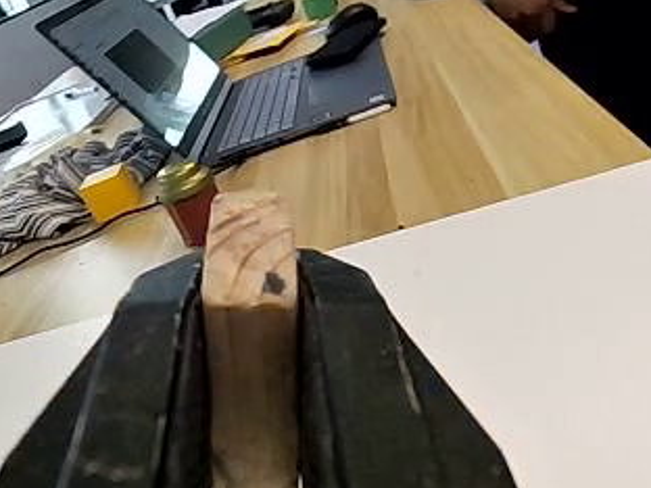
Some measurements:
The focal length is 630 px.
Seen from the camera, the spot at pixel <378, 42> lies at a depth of 96 centimeters.
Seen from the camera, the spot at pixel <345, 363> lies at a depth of 7 centimeters.
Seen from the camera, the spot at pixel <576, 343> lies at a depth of 32 centimeters.
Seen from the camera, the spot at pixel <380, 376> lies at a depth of 7 centimeters.
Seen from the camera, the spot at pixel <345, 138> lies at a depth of 68 centimeters.
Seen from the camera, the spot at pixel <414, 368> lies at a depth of 7 centimeters.
